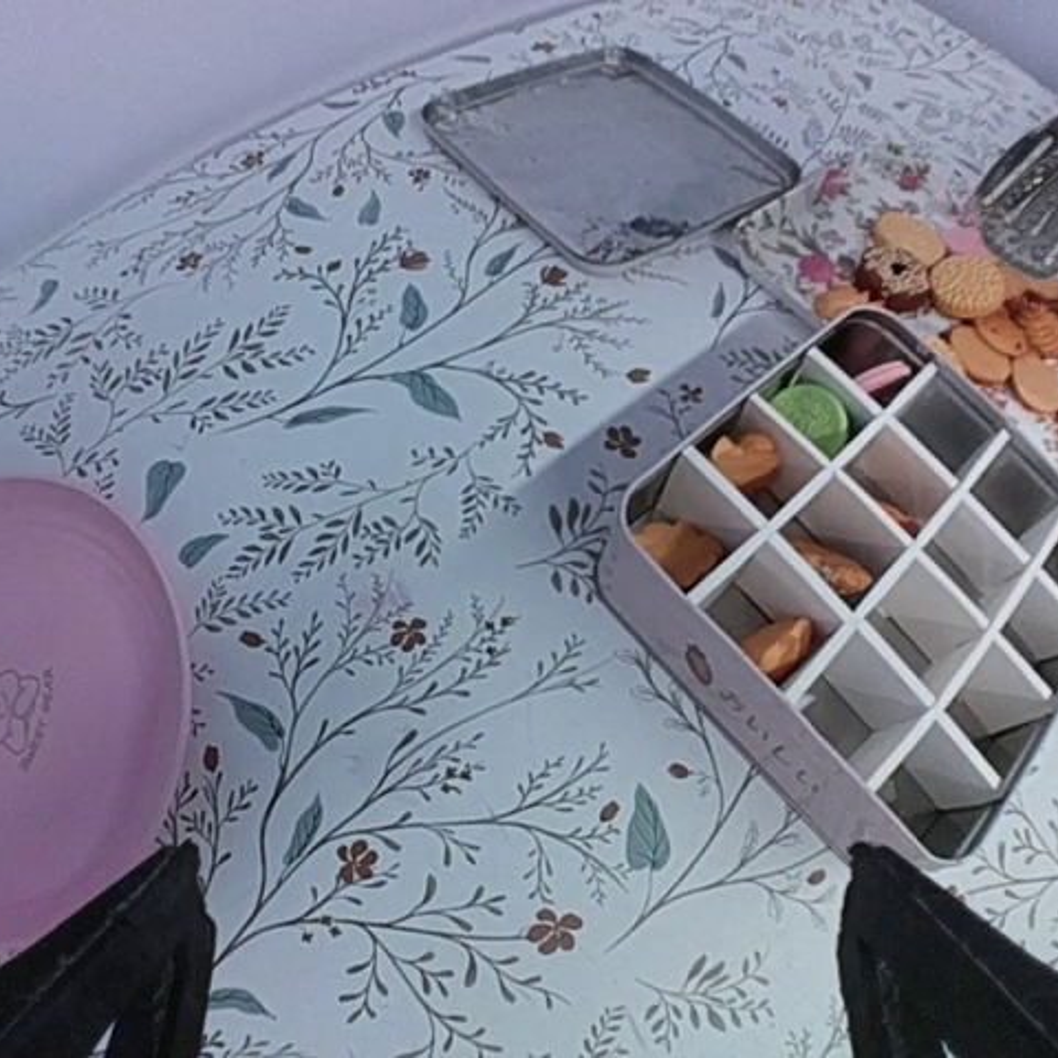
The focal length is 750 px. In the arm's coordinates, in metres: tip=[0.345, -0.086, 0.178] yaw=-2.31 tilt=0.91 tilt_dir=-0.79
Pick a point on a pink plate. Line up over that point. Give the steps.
Pink plate: pixel (7, 695)
Spot straight below the gripper: (495, 877)
Offset right in the image ~ -0.207 m
Offset up in the image ~ 0.053 m
Image right, in the arm's axes = (cos(yaw), sin(yaw)) = (cos(-2.31), sin(-2.31)) = (-0.674, -0.739)
Image up, in the arm's axes = (-sin(yaw), cos(yaw)) = (0.739, -0.674)
Move = offset right * image right + offset up * image up = -0.207 * (-0.674, -0.739) + 0.053 * (0.739, -0.674) = (0.179, 0.117) m
Target = tip + move = (0.345, -0.086) + (0.179, 0.117) = (0.524, 0.031) m
Length of the move = sqrt(0.179**2 + 0.117**2) = 0.214 m
Lined up before moving (within 0.02 m)? 0.214 >= 0.02, so no
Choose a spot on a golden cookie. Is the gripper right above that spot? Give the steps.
Golden cookie: pixel (966, 285)
Spot straight below the gripper: (495, 877)
Offset right in the image ~ 0.267 m
Offset up in the image ~ 0.291 m
Image right, in the arm's axes = (cos(yaw), sin(yaw)) = (cos(-2.31), sin(-2.31)) = (-0.674, -0.739)
Image up, in the arm's axes = (-sin(yaw), cos(yaw)) = (0.739, -0.674)
Move = offset right * image right + offset up * image up = 0.267 * (-0.674, -0.739) + 0.291 * (0.739, -0.674) = (0.035, -0.393) m
Target = tip + move = (0.345, -0.086) + (0.035, -0.393) = (0.380, -0.479) m
Length of the move = sqrt(0.035**2 + (-0.393)**2) = 0.395 m
Lined up (within 0.02 m)? 0.395 >= 0.02, so no
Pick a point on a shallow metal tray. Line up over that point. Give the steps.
Shallow metal tray: pixel (609, 155)
Spot straight below the gripper: (495, 877)
Offset right in the image ~ 0.063 m
Offset up in the image ~ 0.394 m
Image right, in the arm's axes = (cos(yaw), sin(yaw)) = (cos(-2.31), sin(-2.31)) = (-0.674, -0.739)
Image up, in the arm's axes = (-sin(yaw), cos(yaw)) = (0.739, -0.674)
Move = offset right * image right + offset up * image up = 0.063 * (-0.674, -0.739) + 0.394 * (0.739, -0.674) = (0.249, -0.312) m
Target = tip + move = (0.345, -0.086) + (0.249, -0.312) = (0.594, -0.398) m
Length of the move = sqrt(0.249**2 + (-0.312)**2) = 0.399 m
Lined up before moving (within 0.02 m)? 0.399 >= 0.02, so no
